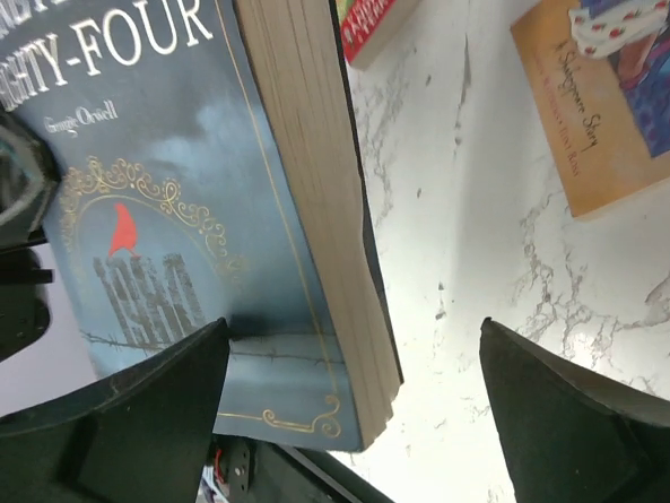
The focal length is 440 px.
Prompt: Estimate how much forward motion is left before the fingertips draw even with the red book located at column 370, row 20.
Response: roughly 27.2 centimeters

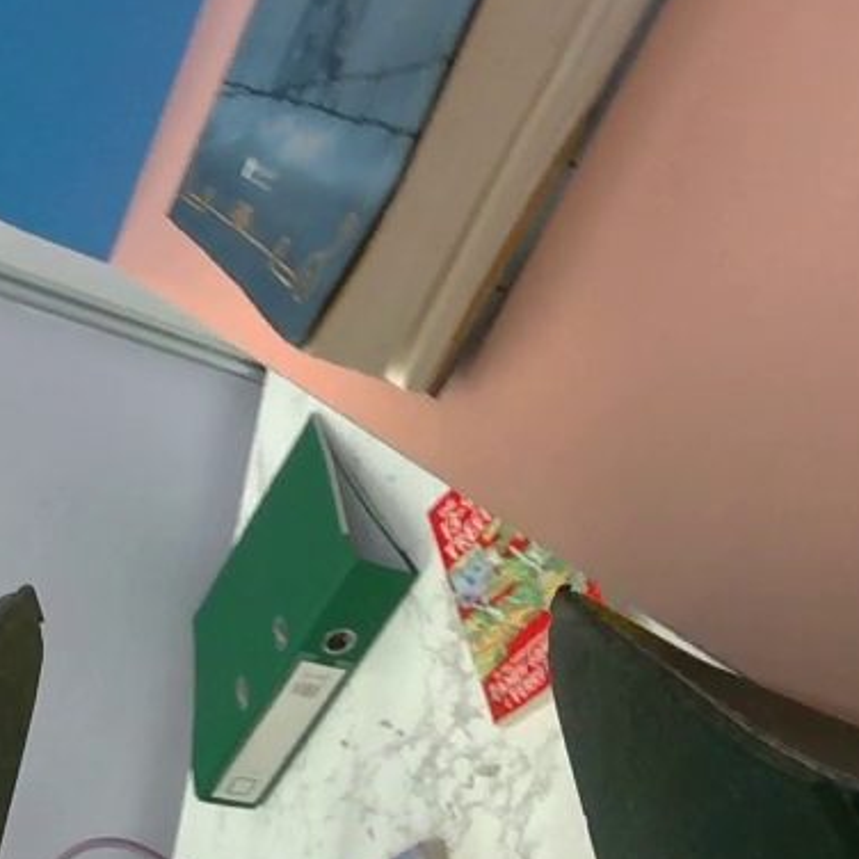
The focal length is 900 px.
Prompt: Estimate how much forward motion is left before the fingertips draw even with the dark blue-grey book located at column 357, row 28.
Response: roughly 10.5 centimeters

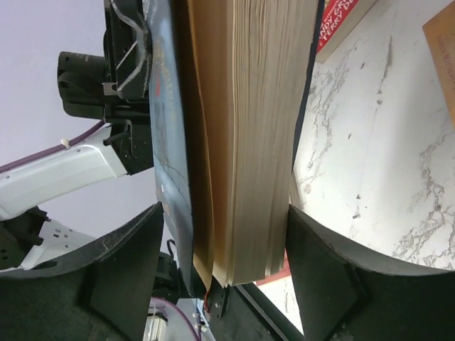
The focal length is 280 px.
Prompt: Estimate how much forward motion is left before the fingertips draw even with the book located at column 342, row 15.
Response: roughly 26.1 centimeters

